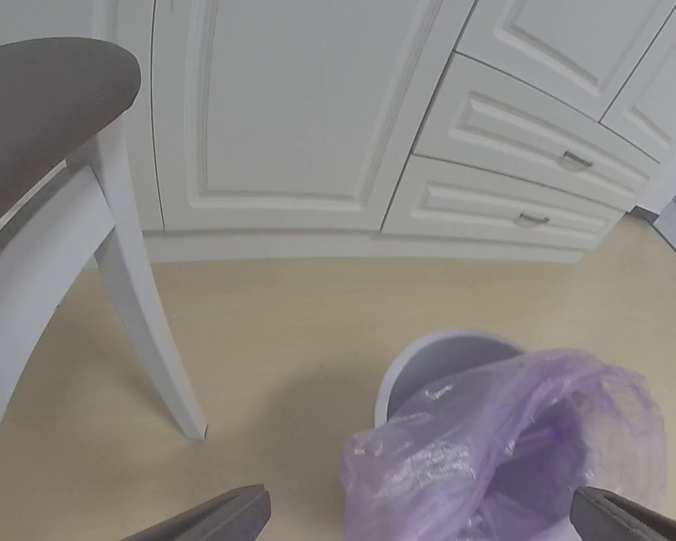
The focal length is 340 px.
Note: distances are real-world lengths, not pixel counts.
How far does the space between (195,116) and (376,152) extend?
11.15 inches

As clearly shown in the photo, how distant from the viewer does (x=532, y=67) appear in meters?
0.47

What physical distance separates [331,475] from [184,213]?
0.47 metres

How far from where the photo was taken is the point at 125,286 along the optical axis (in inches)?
8.71

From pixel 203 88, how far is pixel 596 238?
1101 mm

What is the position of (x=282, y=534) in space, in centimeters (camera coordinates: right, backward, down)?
(-8.5, -34.0, 31.6)

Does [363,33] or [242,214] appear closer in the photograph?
[363,33]

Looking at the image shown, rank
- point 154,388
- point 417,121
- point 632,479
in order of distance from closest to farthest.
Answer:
point 632,479, point 154,388, point 417,121

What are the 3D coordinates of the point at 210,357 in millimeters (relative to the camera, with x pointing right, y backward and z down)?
(-204, -514, 128)

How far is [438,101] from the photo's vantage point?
0.51m

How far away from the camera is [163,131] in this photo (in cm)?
45.7

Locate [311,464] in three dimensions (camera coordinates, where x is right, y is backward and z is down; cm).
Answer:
(-4.6, -41.4, 26.0)

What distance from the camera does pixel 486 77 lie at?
0.48 m

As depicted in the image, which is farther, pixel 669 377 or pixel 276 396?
pixel 669 377

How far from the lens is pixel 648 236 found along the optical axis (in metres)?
1.56

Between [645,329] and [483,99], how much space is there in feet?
3.23

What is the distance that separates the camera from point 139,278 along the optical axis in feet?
0.74

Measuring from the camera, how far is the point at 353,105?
0.49 metres

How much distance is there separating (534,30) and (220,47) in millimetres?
458

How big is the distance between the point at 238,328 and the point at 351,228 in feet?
0.93

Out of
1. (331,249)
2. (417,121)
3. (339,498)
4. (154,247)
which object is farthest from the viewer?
(331,249)

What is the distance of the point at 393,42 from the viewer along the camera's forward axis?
0.43 metres

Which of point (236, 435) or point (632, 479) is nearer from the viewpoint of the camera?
point (632, 479)
